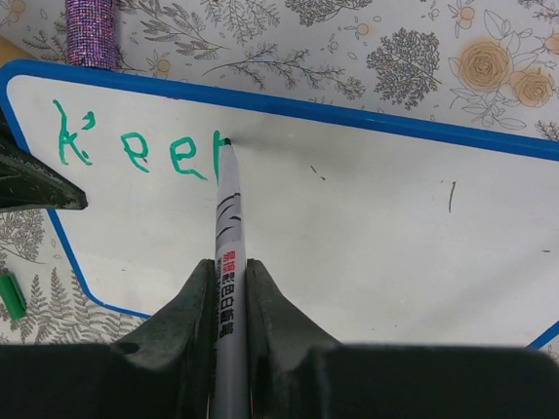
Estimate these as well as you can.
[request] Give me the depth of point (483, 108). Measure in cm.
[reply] 34.9
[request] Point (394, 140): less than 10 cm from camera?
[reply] nope
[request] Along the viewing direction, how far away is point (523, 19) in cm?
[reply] 35.1
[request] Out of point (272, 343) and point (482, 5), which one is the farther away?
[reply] point (482, 5)
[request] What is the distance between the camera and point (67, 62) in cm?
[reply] 31.6
